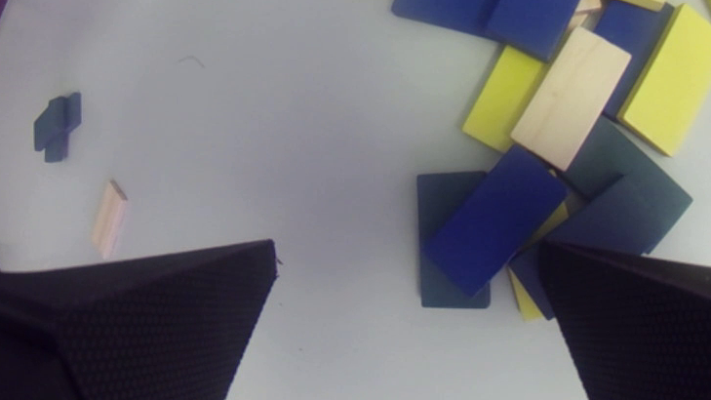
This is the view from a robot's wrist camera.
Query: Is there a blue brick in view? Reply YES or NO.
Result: YES.
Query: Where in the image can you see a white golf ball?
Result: Can't see any white golf ball.
